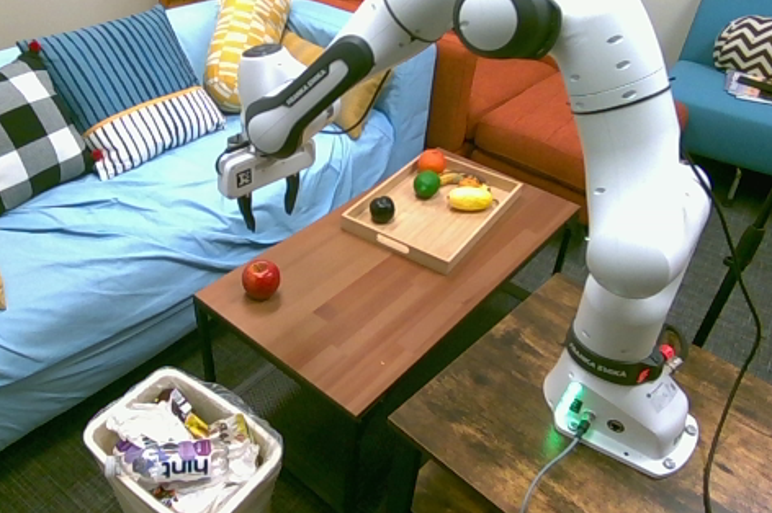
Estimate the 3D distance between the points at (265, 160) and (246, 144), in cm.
5.2
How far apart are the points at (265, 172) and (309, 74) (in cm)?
30.3
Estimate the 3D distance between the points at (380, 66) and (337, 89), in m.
0.066
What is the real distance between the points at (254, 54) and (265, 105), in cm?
12.8
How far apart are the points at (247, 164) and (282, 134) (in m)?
0.185
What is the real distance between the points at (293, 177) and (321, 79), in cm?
35.6
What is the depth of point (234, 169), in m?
1.129
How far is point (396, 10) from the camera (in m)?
0.844
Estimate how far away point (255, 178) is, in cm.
117.2
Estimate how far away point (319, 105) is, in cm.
93.0
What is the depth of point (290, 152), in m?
1.000
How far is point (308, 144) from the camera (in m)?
1.211
